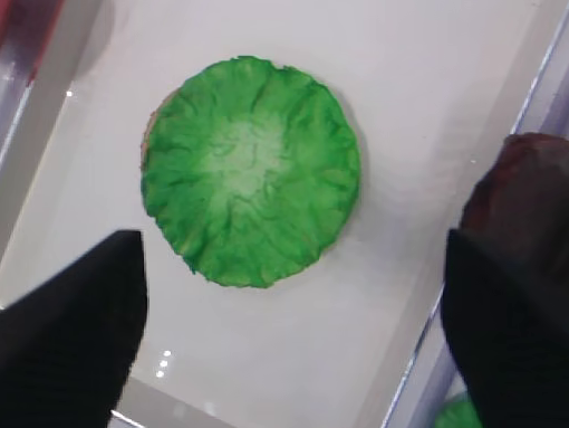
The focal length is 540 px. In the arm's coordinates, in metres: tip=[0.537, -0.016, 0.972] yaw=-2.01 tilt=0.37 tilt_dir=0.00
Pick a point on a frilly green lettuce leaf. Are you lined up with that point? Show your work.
Frilly green lettuce leaf: pixel (252, 170)
Going straight down, the gripper lands at: (342, 186)
Offset right in the picture ≈ -0.048 m
Offset up in the picture ≈ 0.007 m
Picture right, in the arm's axes = (cos(yaw), sin(yaw)) = (cos(-2.01), sin(-2.01)) = (-0.425, -0.905)
Picture up, in the arm's axes = (-sin(yaw), cos(yaw)) = (0.905, -0.425)
Move = offset right × picture right + offset up × picture up = -0.048 × (-0.425, -0.905) + 0.007 × (0.905, -0.425) = (0.027, 0.040) m
Target = tip + move = (0.537, -0.016) + (0.027, 0.040) = (0.564, 0.024) m
Distance to move = √(0.027² + 0.040²) = 0.048 m
Lined up (within 0.02 m)? 0.048 ≥ 0.02, so no
